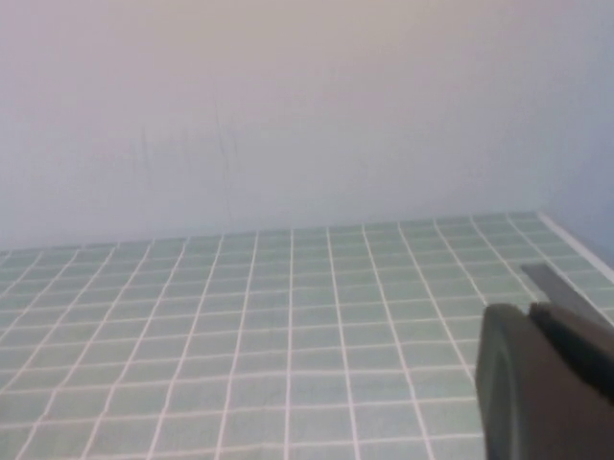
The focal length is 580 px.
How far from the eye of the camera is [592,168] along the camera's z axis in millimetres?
780

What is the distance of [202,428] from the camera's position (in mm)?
448

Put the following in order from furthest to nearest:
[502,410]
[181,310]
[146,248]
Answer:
[146,248] → [181,310] → [502,410]

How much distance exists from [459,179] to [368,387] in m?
0.395

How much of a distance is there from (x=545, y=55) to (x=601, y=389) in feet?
2.366

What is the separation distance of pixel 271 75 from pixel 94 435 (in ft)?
1.504

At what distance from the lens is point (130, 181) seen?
0.777 metres

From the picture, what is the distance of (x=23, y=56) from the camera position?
2.303ft

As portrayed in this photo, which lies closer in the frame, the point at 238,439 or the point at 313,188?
the point at 238,439

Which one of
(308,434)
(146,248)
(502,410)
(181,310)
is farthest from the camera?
(146,248)

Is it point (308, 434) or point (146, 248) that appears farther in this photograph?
point (146, 248)

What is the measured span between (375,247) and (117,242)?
1.192ft

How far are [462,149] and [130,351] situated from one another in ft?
1.582

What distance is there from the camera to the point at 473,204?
2.614ft

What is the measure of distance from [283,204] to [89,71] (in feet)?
0.953

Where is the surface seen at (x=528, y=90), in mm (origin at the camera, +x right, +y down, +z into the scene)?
(279, -191, 735)

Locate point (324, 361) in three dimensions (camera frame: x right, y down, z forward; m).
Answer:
(0.017, 0.107, 0.522)

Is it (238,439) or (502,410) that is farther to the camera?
(238,439)

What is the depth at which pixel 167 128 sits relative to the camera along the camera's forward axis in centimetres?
74.6

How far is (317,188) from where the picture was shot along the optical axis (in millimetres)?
782

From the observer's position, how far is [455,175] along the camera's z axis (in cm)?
78.0

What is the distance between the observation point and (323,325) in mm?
583

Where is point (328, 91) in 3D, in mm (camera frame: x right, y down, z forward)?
(29, -189, 727)
